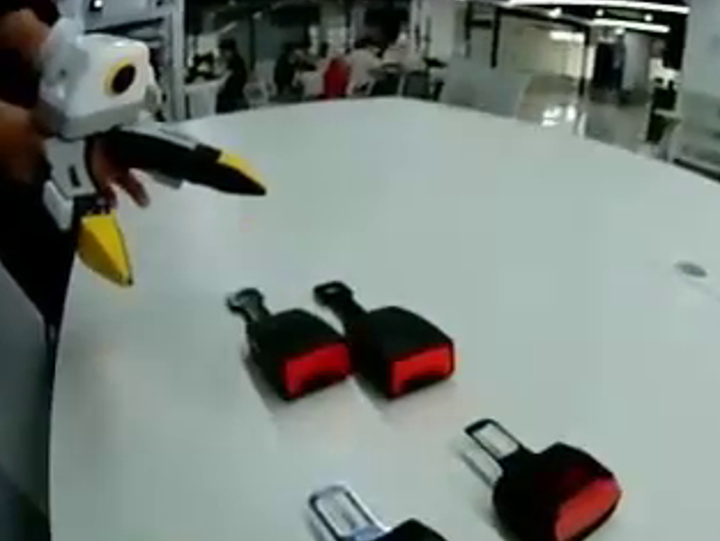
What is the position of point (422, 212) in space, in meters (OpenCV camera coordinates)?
(0.077, -0.073, 0.608)

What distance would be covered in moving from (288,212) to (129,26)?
2.023 meters

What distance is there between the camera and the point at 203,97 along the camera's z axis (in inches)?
156.25

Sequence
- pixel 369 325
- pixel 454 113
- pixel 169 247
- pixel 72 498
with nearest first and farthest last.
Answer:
pixel 72 498 < pixel 369 325 < pixel 169 247 < pixel 454 113

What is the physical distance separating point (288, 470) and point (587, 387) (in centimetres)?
20.1

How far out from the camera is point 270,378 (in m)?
0.306

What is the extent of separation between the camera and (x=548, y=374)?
1.020 feet

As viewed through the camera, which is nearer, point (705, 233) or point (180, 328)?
point (180, 328)

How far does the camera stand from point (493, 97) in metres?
1.687

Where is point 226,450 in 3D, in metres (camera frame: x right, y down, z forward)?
(-0.080, 0.100, 0.261)

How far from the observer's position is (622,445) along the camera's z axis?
0.802 ft

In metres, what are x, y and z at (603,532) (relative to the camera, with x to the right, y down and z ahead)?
(0.117, 0.129, 0.193)

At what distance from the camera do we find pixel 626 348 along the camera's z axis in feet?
1.091

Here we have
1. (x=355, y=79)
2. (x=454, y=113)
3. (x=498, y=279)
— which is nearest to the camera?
(x=498, y=279)

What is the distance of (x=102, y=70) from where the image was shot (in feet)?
0.932

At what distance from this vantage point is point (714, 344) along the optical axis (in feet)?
1.087

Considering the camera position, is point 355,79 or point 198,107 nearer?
point 198,107

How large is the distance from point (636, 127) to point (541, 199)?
197.99 inches

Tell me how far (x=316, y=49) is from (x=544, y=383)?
6666mm

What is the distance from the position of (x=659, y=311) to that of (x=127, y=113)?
1.570ft

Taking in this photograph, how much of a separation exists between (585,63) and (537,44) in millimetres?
665

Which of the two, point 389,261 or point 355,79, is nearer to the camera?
point 389,261

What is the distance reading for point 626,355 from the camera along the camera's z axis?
326mm
